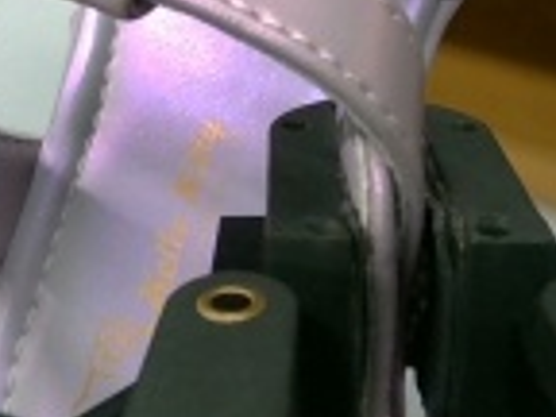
Relative to the camera, pixel 36,36 sits at a depth of 49.1cm.
The distance between the lens and pixel 507,279 is 7.6cm.
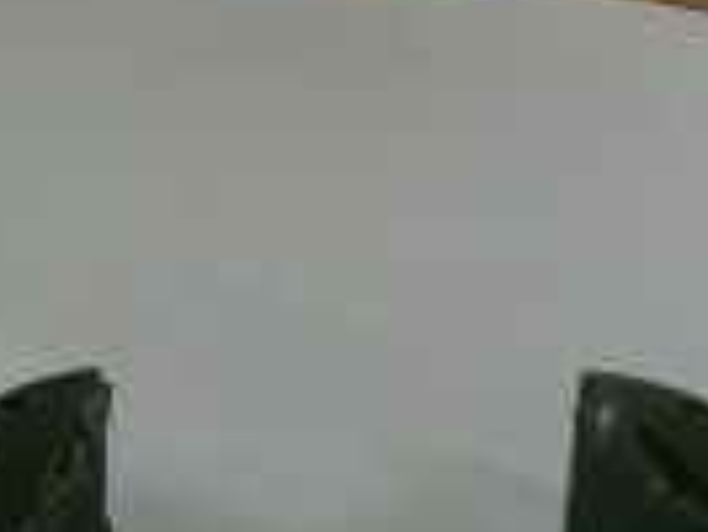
Relative to the camera, pixel 668,428 sits at a depth of 9.0cm.
The distance between the lens and pixel 636,279 is 16.3cm.
